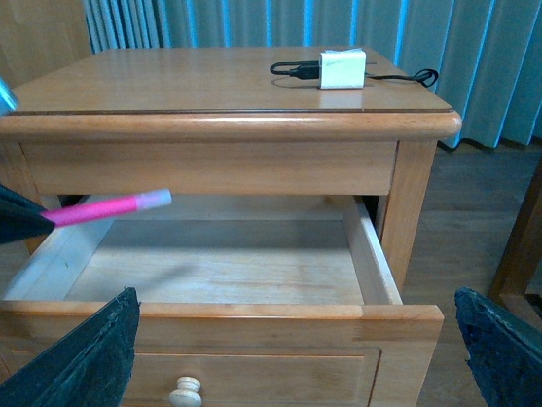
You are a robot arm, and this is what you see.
Let me know the depth of point (155, 403). A rough figure will do. -> 0.32 m
Can you tell how far the white charger at (343, 67) is from the camera? A rough figure will do. -> 0.42 m
How far is the drawer at (240, 264) from me, looking through this camera? A rough figure will do. -> 0.47 m
Tell me whether point (84, 132) is closer to the camera than point (495, 333). Yes or no? -> No
which is nearer, point (303, 113) or point (340, 385) -> Point (340, 385)
How far does point (300, 104) lie from the point of view of this shot? A rough figure will do. -> 0.38 m
